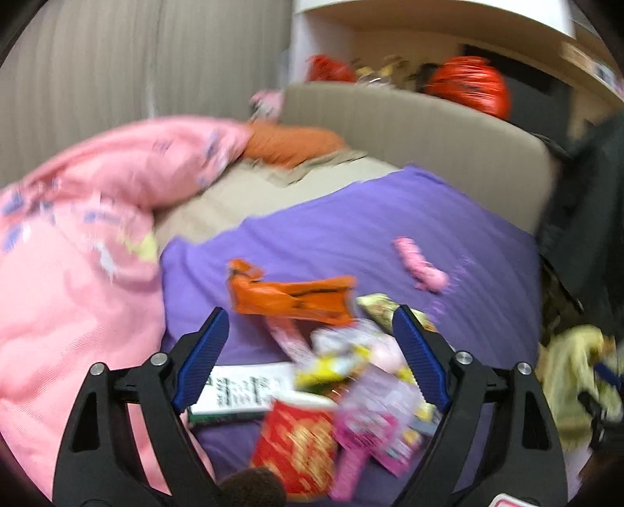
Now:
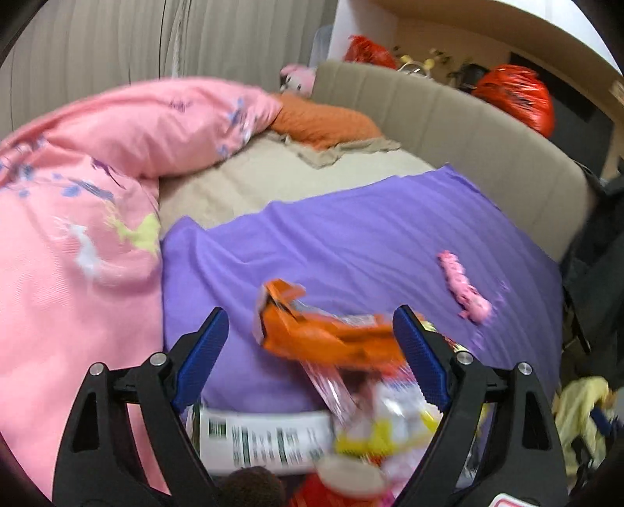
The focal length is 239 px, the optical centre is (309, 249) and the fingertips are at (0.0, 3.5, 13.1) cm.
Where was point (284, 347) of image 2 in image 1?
[251, 309]
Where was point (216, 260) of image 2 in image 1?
[204, 265]
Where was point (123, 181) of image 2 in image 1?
[124, 211]
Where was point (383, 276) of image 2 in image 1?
[342, 263]
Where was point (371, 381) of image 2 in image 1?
[318, 330]
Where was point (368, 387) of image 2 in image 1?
[315, 334]
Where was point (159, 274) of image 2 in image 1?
[160, 278]
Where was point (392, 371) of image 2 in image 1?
[337, 323]
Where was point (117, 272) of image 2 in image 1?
[129, 273]
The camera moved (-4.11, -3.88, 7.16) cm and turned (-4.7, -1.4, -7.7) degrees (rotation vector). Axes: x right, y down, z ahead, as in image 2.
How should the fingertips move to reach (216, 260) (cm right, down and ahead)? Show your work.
In image 1: (204, 265)
Lens distortion: small
Corrected for the turn = (204, 265) rotated by (4.7, 1.4, 7.7) degrees = (211, 232)
Parallax in y = 232 - 260 = -28 px
Pixels from centre = 232 - 249 = -17 px
Depth = (focal length * move down - pixels from centre * move ahead) / parallax = (239 * (-3.88) - (-17) * 7.16) / (-28) = (-927.32 - (-121.72)) / (-28) = -805.6 / (-28) = 28.8 cm
Right of the camera: about -11.7 cm
Down from the camera: about 1.5 cm
Offset = (right, down, depth) - fingertips = (-11.7, 1.5, 28.8) - (0.0, 3.5, 13.1) = (-11.7, -2.0, 15.7) cm
Is that point where the fingertips would close? no
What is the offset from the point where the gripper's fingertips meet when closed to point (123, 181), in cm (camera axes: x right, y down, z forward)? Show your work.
In image 1: (124, 211)
Lens distortion: too large to triangulate
Estimated depth: about 21.1 cm
Right of the camera: about -22.0 cm
Down from the camera: about -8.0 cm
Offset = (right, down, depth) - fingertips = (-22.0, -8.0, 21.1) - (0.0, 3.5, 13.1) = (-22.0, -11.5, 8.0) cm
Is that point where the fingertips would close? no
